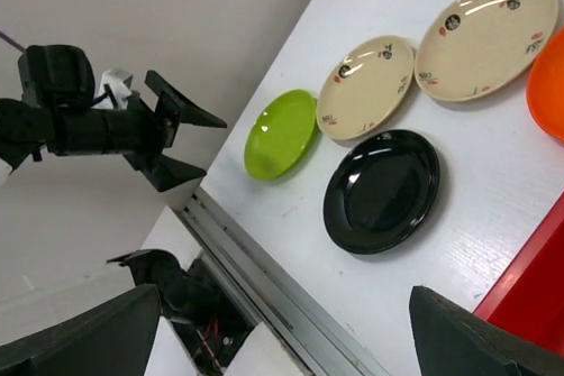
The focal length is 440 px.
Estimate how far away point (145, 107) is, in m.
0.560
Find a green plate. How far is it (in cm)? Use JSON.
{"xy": [283, 131], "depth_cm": 67.3}
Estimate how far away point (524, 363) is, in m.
0.080
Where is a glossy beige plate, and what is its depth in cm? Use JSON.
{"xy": [490, 34], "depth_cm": 47.0}
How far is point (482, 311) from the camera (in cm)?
30.1
